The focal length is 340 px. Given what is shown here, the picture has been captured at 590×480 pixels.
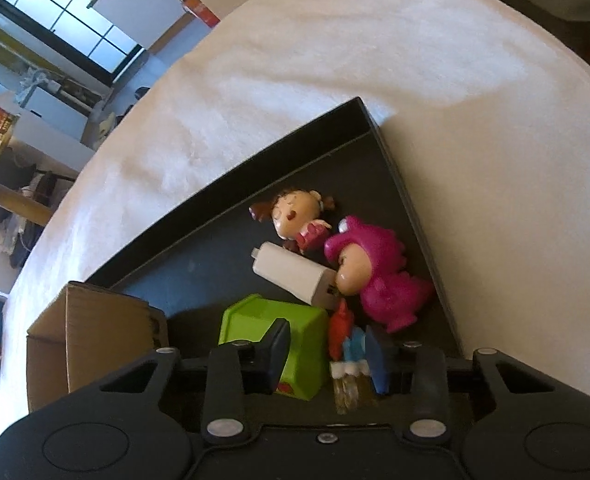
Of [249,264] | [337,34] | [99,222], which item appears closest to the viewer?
[249,264]

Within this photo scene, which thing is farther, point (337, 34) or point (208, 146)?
point (208, 146)

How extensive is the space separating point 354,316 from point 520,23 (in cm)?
22.9

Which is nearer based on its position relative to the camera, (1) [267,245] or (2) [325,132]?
(1) [267,245]

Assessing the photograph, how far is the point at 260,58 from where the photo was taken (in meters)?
0.342

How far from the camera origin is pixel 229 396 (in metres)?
0.067

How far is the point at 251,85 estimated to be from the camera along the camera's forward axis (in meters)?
0.329

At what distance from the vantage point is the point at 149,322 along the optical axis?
234 millimetres

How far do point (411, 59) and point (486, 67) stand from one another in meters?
0.059

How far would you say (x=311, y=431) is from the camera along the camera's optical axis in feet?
0.184

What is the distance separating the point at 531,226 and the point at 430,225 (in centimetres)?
5.2

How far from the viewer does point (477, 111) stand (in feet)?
0.561

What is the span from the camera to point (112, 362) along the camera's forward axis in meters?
0.195

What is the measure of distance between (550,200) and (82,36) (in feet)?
10.750

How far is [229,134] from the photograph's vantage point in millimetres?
319

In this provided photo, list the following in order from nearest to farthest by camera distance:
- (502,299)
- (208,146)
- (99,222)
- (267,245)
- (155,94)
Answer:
(502,299), (267,245), (208,146), (99,222), (155,94)

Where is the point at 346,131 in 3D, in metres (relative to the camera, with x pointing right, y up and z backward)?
(0.032, 0.069, -0.210)

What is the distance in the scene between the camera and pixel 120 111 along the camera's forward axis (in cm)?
204.6

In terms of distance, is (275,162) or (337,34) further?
(337,34)

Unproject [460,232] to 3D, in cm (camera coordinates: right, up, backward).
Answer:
(8.1, 0.4, -15.6)

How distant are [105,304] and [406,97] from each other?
248 mm

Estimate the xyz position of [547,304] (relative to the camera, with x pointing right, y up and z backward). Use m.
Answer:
(0.110, -0.028, -0.120)

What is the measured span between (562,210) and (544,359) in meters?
0.071
